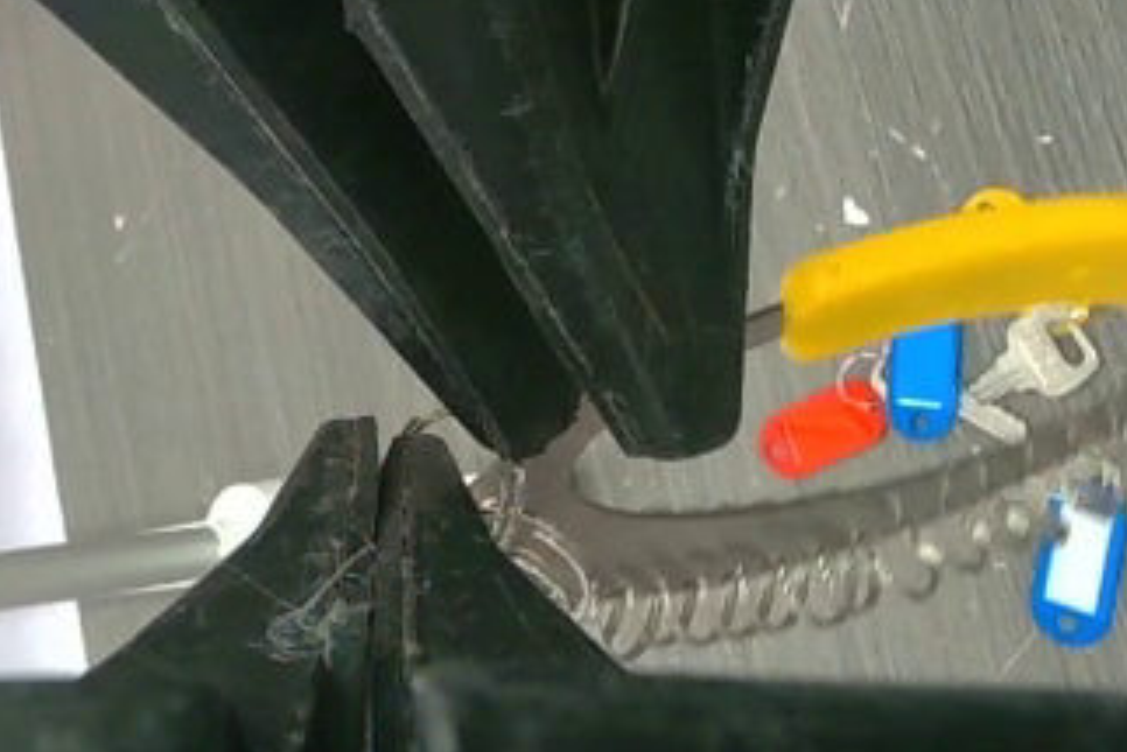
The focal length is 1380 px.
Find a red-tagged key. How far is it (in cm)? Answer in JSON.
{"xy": [827, 428], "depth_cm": 44.3}
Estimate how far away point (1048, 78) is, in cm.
39.5
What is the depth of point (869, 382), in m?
0.433
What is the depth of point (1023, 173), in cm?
40.0
